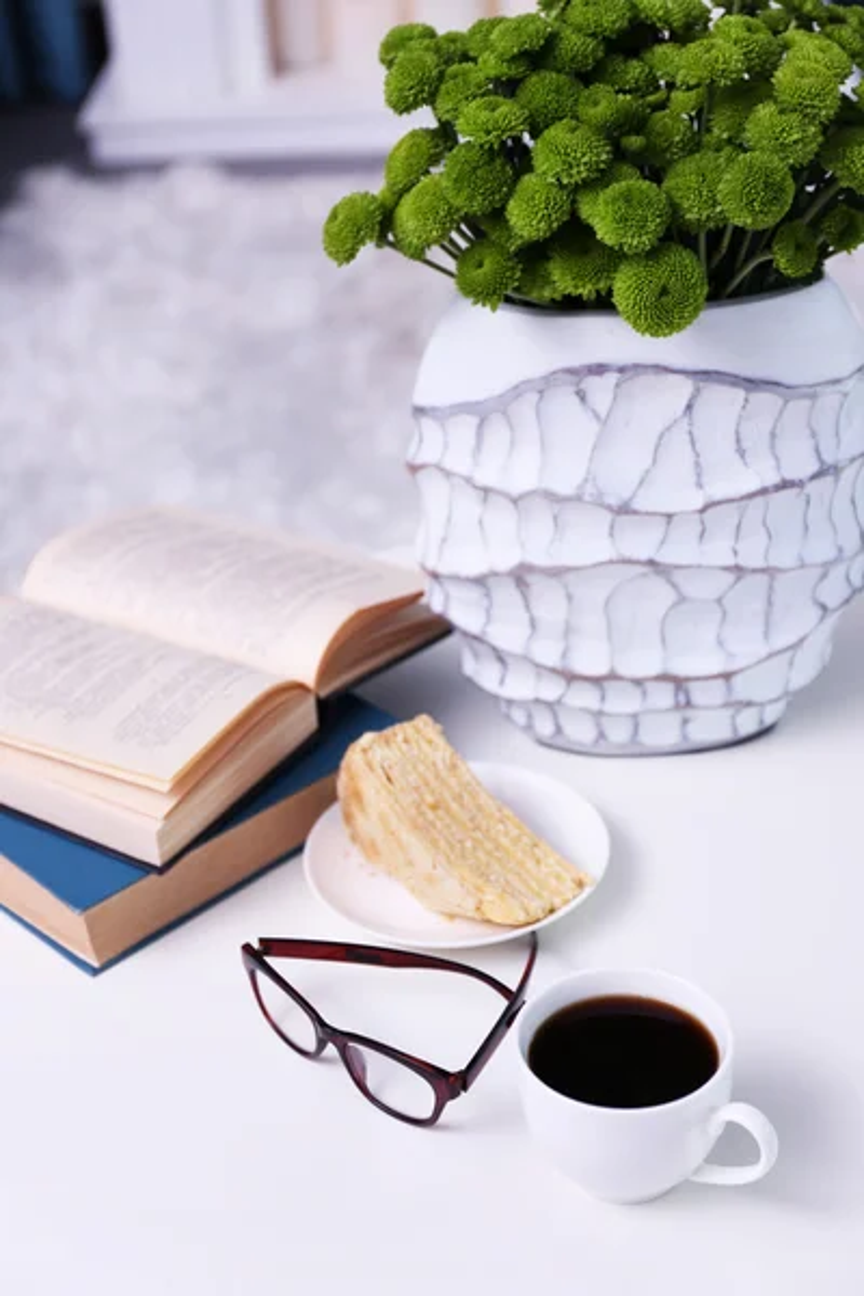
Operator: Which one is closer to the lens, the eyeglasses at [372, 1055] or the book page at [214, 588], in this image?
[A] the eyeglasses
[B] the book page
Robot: [A] the eyeglasses
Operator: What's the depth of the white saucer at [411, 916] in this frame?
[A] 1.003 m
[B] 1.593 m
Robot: [A] 1.003 m
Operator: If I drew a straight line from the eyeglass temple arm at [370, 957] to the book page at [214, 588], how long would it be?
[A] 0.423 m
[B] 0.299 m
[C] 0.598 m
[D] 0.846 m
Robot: [B] 0.299 m
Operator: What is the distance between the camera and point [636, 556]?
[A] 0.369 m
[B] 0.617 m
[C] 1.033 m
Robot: [C] 1.033 m
